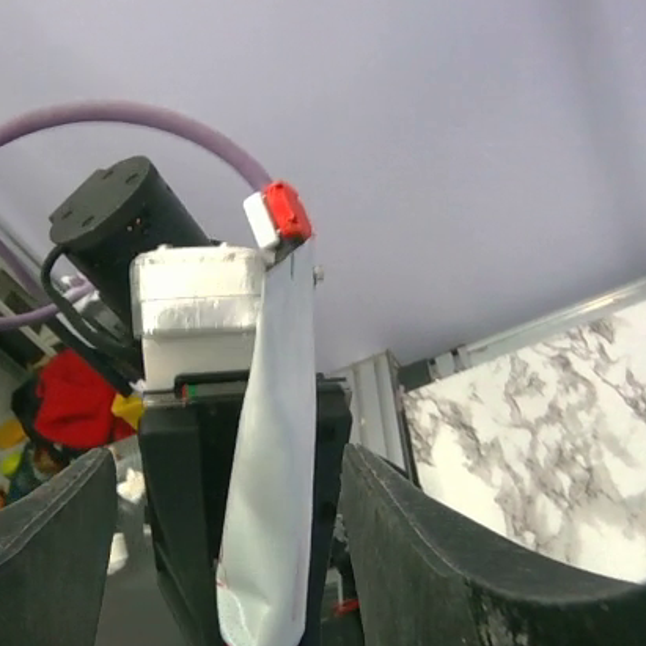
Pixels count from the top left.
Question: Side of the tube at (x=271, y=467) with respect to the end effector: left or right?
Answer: Right.

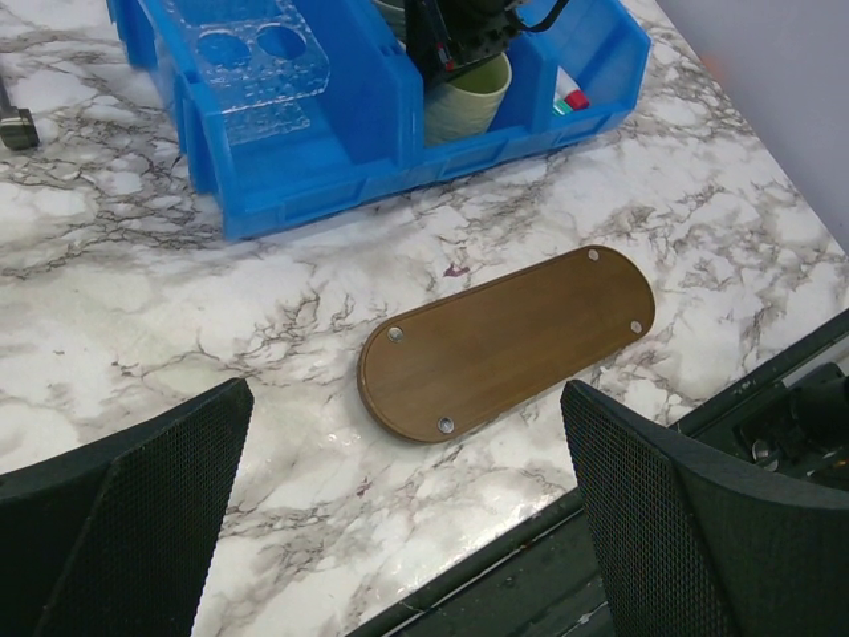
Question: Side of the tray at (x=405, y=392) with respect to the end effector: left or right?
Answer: Left.

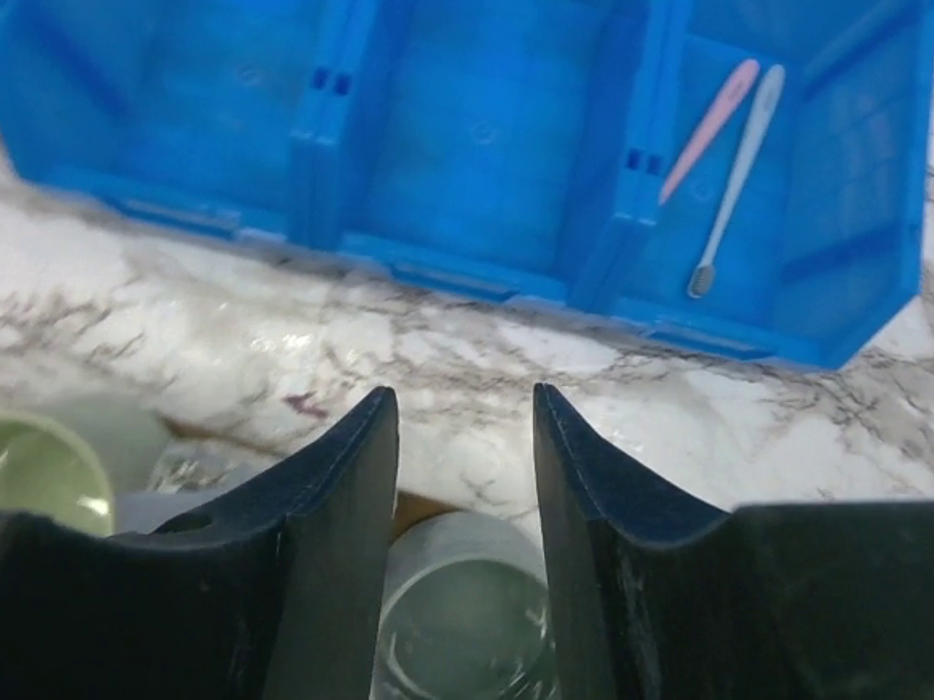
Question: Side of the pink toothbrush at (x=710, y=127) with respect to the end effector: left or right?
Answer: Right.

